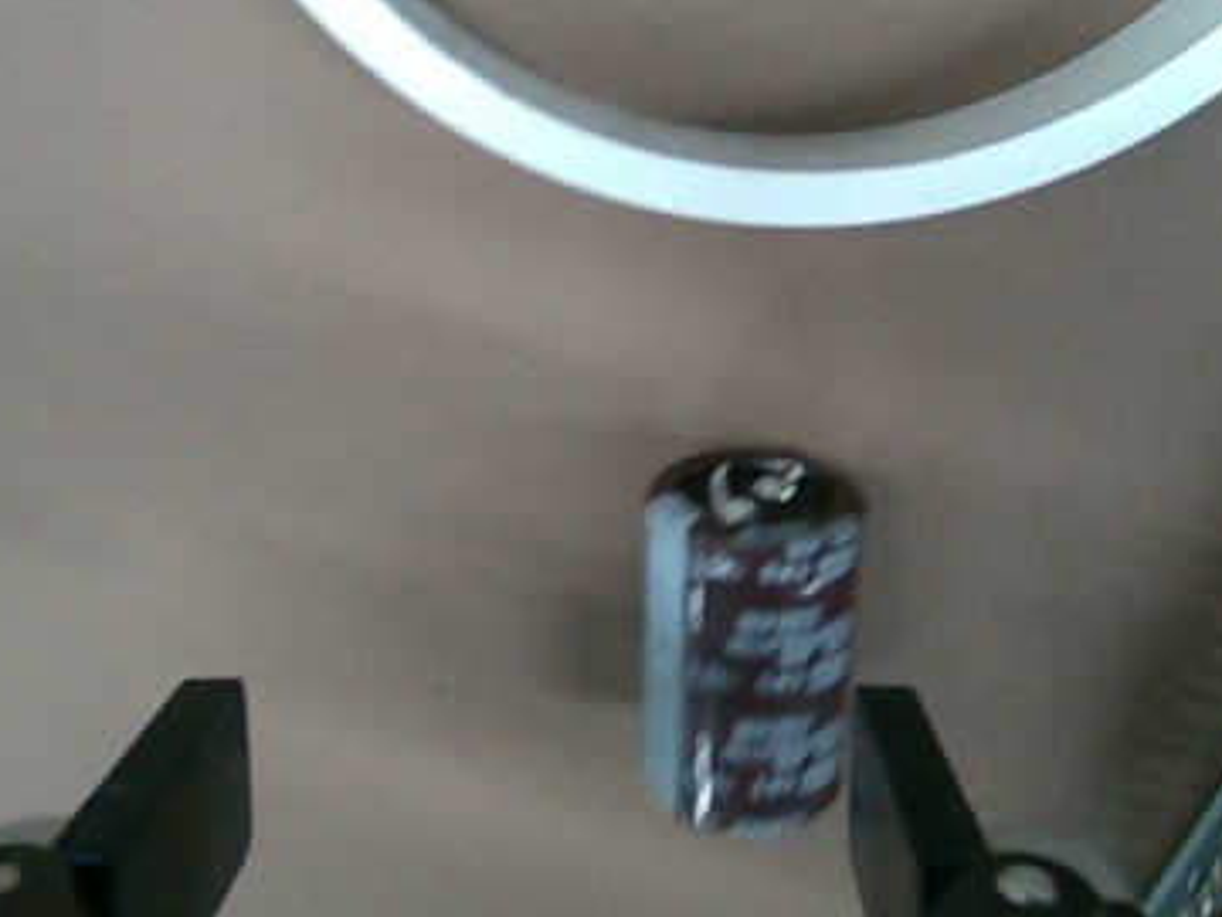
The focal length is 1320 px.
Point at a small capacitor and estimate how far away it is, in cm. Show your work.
Position in the image: (755, 636)
Edge pixels: (753, 450), (753, 833)
Size in pixels = 833 − 450 = 383 px
True size ≈ 5.3 cm
Depth = focal length × true size / size in pixels = 1320 × 5.3 / 383 = 18.3 cm
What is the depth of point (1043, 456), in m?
0.193
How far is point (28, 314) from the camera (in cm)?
19.6
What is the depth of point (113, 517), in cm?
20.5
